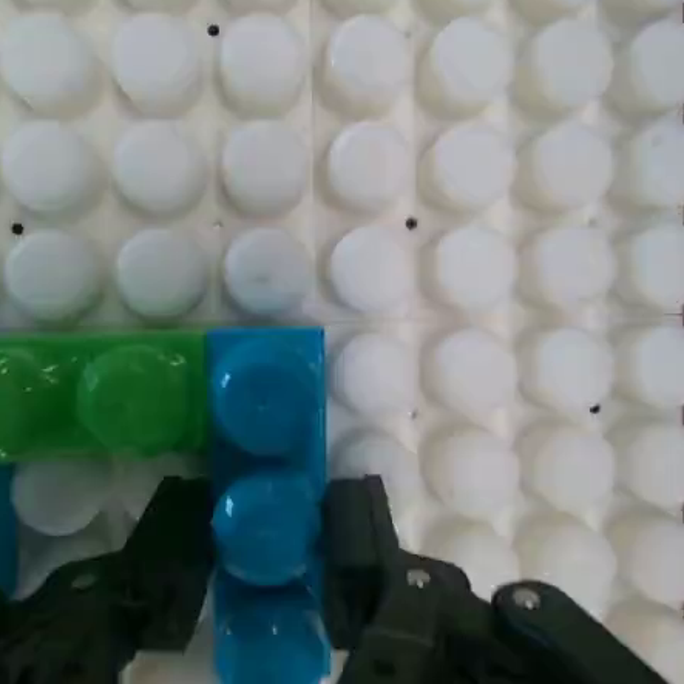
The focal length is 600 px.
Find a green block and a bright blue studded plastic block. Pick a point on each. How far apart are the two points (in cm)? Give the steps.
Green block: at (44, 394), depth ≈ 13.9 cm
Bright blue studded plastic block: at (266, 371), depth ≈ 13.7 cm
Gap in the image plane ≈ 5.3 cm
Depth gap = 13.9 - 13.7 = 0.2 cm
Straight-line distance = √(gap in the image plane² + depth gap²) = √(5.3² + 0.2²) = 5.3 cm
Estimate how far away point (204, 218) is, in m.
0.183
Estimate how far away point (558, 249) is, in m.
0.184
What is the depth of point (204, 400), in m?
0.149
